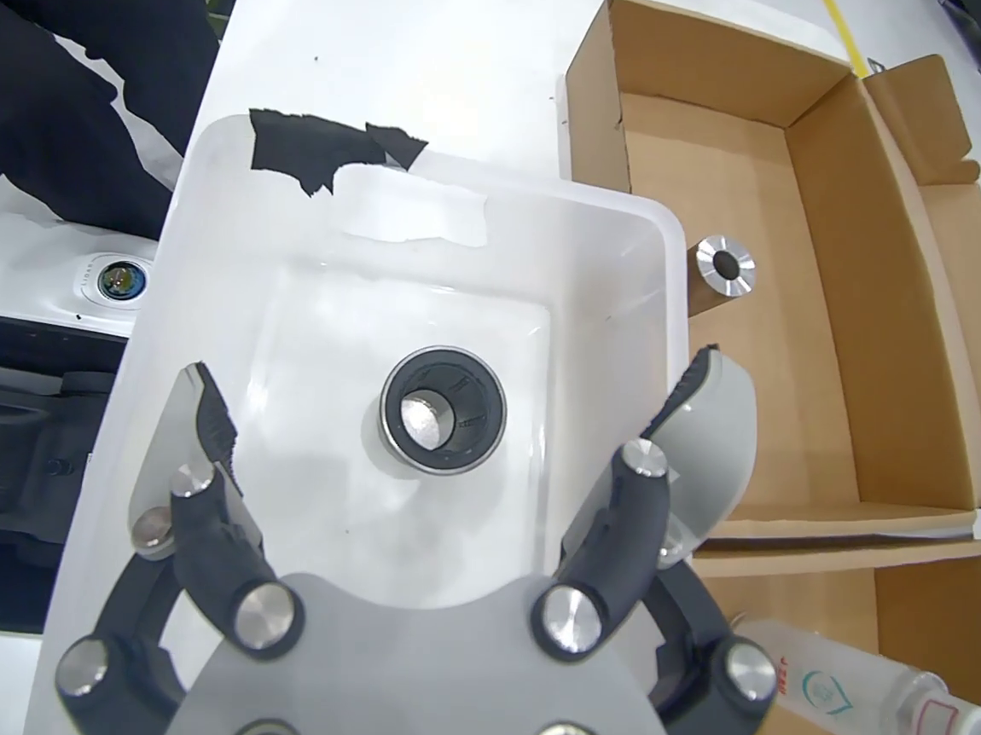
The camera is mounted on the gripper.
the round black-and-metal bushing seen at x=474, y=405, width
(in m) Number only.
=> 0.050
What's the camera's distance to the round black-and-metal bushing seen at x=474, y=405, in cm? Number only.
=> 18.0
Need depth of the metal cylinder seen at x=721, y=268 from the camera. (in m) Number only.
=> 0.223
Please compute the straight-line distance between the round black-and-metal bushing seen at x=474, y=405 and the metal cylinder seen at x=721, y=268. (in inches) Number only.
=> 6.5
